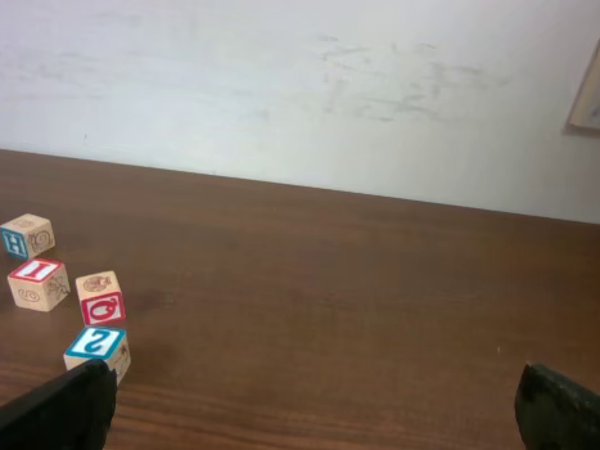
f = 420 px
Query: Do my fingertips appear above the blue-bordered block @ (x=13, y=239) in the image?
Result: no
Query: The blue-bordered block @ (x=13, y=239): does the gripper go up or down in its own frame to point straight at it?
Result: down
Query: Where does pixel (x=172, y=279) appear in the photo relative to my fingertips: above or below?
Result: above
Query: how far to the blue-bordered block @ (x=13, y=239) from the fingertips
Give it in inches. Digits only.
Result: 16.3
